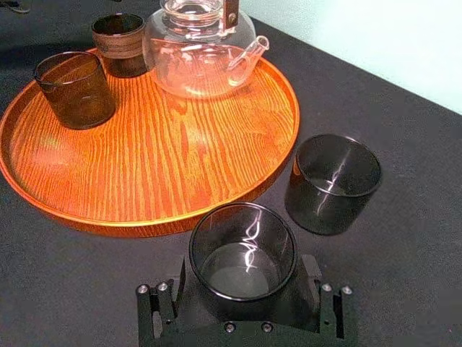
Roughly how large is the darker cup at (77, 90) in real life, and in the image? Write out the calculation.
Real size ≈ 8.8 cm
Opposite edges: (59, 54), (95, 125)
Size in the image = √((95 − 59)² + (125 − 54)²) = 80 px
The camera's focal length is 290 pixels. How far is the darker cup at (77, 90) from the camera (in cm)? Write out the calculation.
Distance = focal length × real size / size in the image = 290 × 8.8 / 80 = 31.9 cm
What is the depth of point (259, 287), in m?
0.208
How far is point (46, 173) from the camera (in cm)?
27.5
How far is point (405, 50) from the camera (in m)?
0.362
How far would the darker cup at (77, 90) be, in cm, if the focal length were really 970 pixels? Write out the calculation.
Distance = focal length × real size / size in the image = 970 × 8.8 / 80 = 106.7 cm
